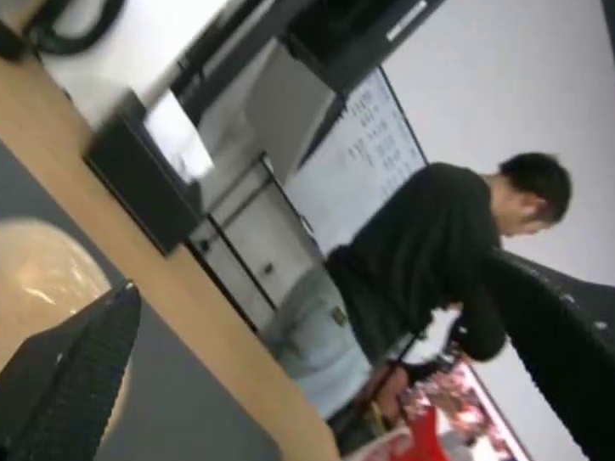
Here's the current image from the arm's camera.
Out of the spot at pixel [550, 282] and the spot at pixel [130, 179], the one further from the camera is the spot at pixel [130, 179].
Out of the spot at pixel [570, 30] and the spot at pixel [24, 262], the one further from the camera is the spot at pixel [570, 30].
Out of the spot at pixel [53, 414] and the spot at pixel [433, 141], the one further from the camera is the spot at pixel [433, 141].
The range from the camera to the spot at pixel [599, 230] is 3283 millimetres.
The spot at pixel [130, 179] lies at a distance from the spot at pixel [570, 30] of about 3104 millimetres.
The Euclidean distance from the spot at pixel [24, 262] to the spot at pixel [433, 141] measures 2844 millimetres.
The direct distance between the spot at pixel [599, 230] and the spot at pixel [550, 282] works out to 3826 millimetres.
